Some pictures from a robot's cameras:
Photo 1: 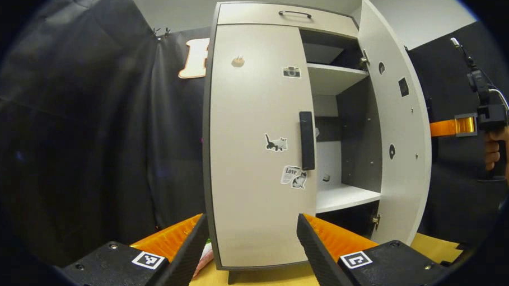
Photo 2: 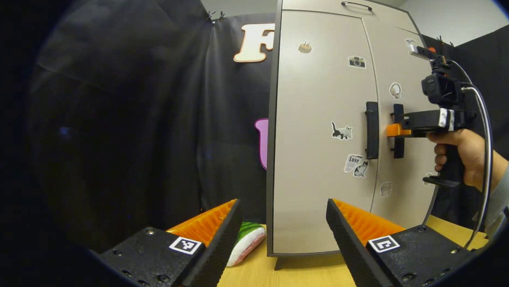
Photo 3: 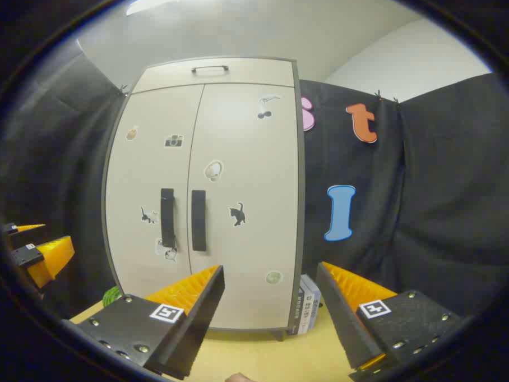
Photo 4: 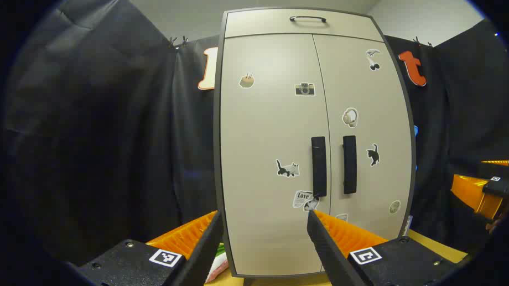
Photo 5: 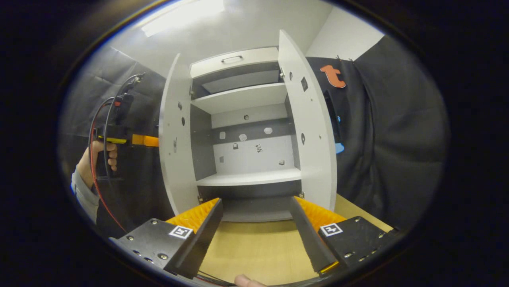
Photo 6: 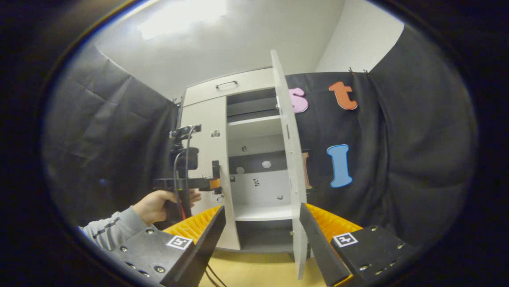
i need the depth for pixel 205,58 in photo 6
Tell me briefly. Pixel 205,58 in photo 6 sits 145.4 centimeters from the camera.
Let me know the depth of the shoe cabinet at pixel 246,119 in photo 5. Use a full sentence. The range from the camera to the shoe cabinet at pixel 246,119 in photo 5 is 74.0 centimeters.
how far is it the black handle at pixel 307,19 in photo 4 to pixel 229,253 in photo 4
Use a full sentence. Between the black handle at pixel 307,19 in photo 4 and pixel 229,253 in photo 4, the distance is 77.1 centimeters.
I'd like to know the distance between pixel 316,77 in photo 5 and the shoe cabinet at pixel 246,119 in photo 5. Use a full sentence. The direct distance between pixel 316,77 in photo 5 and the shoe cabinet at pixel 246,119 in photo 5 works out to 55.2 centimeters.
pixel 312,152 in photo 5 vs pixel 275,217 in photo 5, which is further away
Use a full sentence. Of pixel 312,152 in photo 5 and pixel 275,217 in photo 5, the more distant from the viewpoint is pixel 275,217 in photo 5.
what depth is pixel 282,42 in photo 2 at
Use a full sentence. From where the picture was taken, pixel 282,42 in photo 2 is about 34.9 centimeters away.
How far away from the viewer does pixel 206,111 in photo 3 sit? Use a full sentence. The camera is separated from pixel 206,111 in photo 3 by 39.9 centimeters.
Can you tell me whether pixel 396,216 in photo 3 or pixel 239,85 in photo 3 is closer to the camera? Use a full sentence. Between pixel 396,216 in photo 3 and pixel 239,85 in photo 3, the one that comes first in depth is pixel 239,85 in photo 3.
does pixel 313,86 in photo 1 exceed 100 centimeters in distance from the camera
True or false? False
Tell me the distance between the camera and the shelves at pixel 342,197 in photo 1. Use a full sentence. The estimated depth of the shelves at pixel 342,197 in photo 1 from the camera is 47.1 centimeters.
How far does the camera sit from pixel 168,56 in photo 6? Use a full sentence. Pixel 168,56 in photo 6 appears at a camera distance of 125.4 centimeters.
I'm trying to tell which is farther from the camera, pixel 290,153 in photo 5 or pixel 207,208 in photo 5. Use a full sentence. Looking at pixel 290,153 in photo 5 and pixel 207,208 in photo 5, the one further back is pixel 290,153 in photo 5.
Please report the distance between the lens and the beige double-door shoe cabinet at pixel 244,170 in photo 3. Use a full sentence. The beige double-door shoe cabinet at pixel 244,170 in photo 3 has a depth from the camera of 39.4 centimeters.
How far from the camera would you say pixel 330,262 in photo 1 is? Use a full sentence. From the lens, pixel 330,262 in photo 1 is about 6.9 centimeters away.
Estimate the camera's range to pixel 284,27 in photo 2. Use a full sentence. Pixel 284,27 in photo 2 lies at roughly 34.7 centimeters from the camera.
